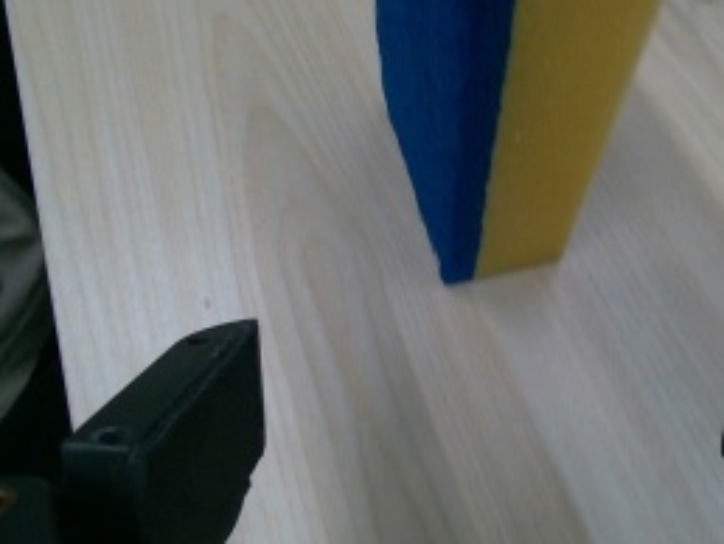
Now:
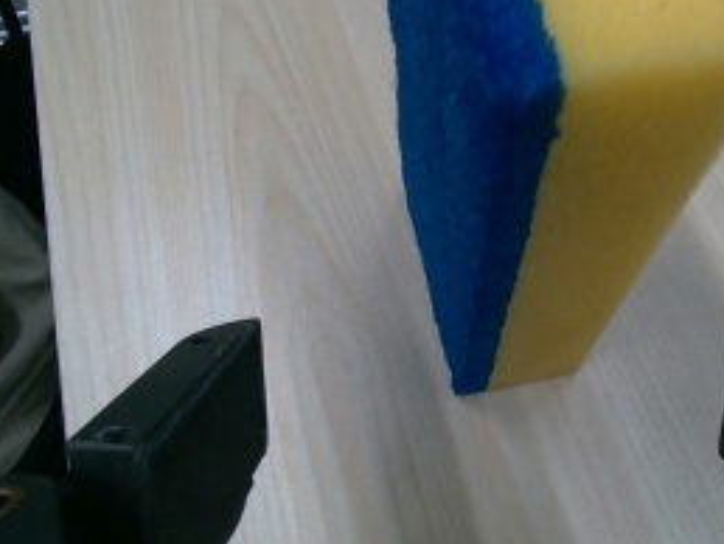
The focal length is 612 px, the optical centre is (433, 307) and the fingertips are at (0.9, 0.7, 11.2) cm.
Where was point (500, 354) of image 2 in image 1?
[484, 246]
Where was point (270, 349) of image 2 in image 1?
[260, 253]
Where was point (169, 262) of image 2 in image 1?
[155, 177]
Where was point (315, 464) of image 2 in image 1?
[312, 363]
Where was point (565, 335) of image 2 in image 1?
[544, 223]
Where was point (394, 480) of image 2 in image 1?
[390, 368]
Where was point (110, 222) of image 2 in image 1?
[93, 144]
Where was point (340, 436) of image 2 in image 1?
[335, 329]
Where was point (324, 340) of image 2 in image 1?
[312, 243]
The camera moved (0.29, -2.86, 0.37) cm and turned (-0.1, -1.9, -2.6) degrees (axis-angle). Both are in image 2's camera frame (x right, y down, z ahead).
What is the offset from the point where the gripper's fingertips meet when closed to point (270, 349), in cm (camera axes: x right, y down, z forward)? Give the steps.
Same point in image 1: (260, 253)
Lens distortion: small
Corrected for the turn = (260, 253) rotated by (0.1, 1.9, 2.6) degrees = (284, 245)
Disparity in y = 245 - 349 = -104 px
Pixels from centre = 245 - 307 = -62 px
Depth = (focal length * move down - pixels from centre * move ahead) / disparity = (612 * (-2.86) - (-62) * 0.37) / (-104) = (-1750.32 - (-22.94)) / (-104) = -1727.38 / (-104) = 16.6 cm
Right of the camera = (x - centre x) * depth / focal length = (270 - 433) * 16.6 / 612 = -4.4 cm
Down from the camera = (y - centre y) * depth / focal length = (349 - 307) * 16.6 / 612 = 1.1 cm
Offset = (right, down, depth) - fingertips = (-4.4, 1.1, 16.6) - (0.9, 0.7, 11.2) = (-5.3, 0.4, 5.4) cm
Between the fingers? no
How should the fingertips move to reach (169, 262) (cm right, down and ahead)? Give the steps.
Same point in image 1: (155, 177)
Lens distortion: small
Corrected for the turn = (155, 177) rotated by (0.1, 1.9, 2.6) degrees = (185, 166)
Disparity in y = 166 - 262 = -96 px
Pixels from centre = 166 - 307 = -141 px
Depth = (focal length * move down - pixels from centre * move ahead) / disparity = (612 * (-2.86) - (-141) * 0.37) / (-96) = (-1750.32 - (-52.17)) / (-96) = -1698.15 / (-96) = 17.7 cm
Right of the camera = (x - centre x) * depth / focal length = (169 - 433) * 17.7 / 612 = -7.6 cm
Down from the camera = (y - centre y) * depth / focal length = (262 - 307) * 17.7 / 612 = -1.3 cm
Offset = (right, down, depth) - fingertips = (-7.6, -1.3, 17.7) - (0.9, 0.7, 11.2) = (-8.5, -2.0, 6.5) cm
Between the fingers? no
